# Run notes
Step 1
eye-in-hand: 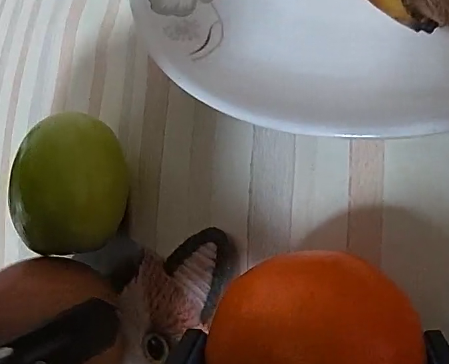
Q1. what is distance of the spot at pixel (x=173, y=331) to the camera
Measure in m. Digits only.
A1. 0.162

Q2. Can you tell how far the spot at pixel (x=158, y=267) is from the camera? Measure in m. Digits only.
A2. 0.169

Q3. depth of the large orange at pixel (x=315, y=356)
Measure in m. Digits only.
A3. 0.085

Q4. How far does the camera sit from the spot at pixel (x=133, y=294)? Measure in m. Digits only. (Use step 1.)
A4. 0.175

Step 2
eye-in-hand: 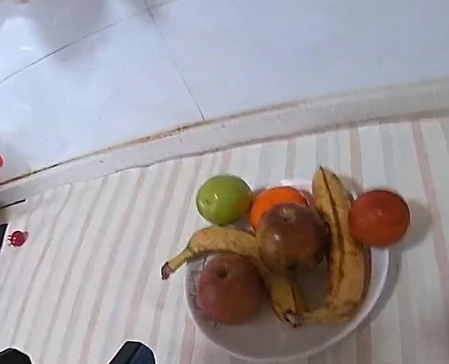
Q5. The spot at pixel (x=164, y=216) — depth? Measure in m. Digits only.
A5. 0.542

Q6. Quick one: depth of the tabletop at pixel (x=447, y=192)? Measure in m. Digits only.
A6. 0.392

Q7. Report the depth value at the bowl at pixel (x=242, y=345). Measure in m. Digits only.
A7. 0.345

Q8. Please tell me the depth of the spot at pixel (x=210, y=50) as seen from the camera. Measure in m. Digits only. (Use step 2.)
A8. 0.492

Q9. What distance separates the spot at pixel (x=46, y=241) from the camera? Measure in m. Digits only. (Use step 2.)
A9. 0.622

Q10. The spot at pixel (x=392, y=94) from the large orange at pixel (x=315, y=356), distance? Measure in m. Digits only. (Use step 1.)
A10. 0.074

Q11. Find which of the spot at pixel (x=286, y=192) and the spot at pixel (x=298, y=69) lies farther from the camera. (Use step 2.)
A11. spot at pixel (x=298, y=69)

